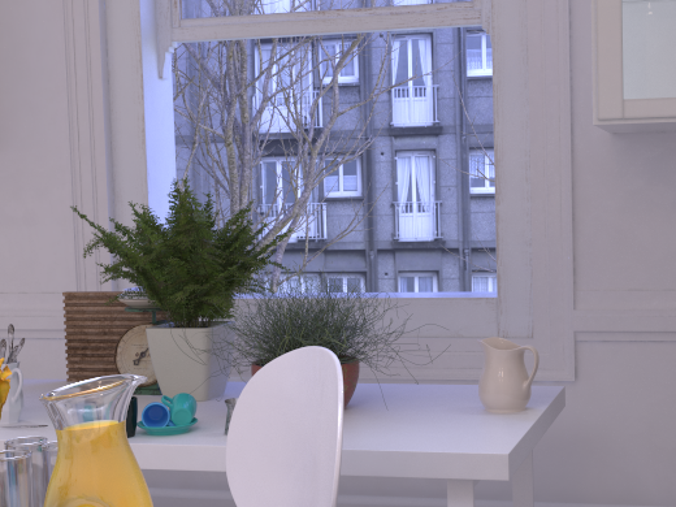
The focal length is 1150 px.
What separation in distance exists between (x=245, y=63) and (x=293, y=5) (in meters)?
1.62

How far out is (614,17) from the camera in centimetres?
253

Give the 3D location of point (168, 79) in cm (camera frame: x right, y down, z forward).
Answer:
(-50, -52, 354)

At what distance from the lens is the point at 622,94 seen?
2537mm

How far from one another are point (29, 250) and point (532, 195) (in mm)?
1503

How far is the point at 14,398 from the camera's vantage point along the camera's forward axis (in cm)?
253

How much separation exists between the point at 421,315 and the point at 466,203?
3375mm

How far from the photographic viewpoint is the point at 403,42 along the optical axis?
654 centimetres

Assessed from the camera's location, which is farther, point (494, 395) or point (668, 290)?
point (668, 290)

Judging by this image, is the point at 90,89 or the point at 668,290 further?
the point at 90,89

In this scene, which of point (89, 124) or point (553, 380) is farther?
point (89, 124)

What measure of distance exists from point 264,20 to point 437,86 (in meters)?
3.22

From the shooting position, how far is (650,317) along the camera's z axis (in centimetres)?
290

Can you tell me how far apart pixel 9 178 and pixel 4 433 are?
4.12 feet

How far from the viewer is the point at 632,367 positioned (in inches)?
116

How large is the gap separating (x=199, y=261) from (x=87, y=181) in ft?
2.91

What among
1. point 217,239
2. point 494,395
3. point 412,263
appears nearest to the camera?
point 494,395

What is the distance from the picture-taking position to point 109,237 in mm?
2667

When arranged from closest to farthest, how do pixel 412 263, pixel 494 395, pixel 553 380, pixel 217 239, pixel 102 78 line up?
pixel 494 395, pixel 217 239, pixel 553 380, pixel 102 78, pixel 412 263

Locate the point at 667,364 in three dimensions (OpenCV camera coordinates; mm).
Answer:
(853, 288, 2917)

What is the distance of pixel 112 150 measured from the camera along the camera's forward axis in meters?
3.44

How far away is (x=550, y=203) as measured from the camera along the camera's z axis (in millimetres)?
2989

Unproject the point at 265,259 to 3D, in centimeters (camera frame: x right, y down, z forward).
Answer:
(-17, 1, 281)
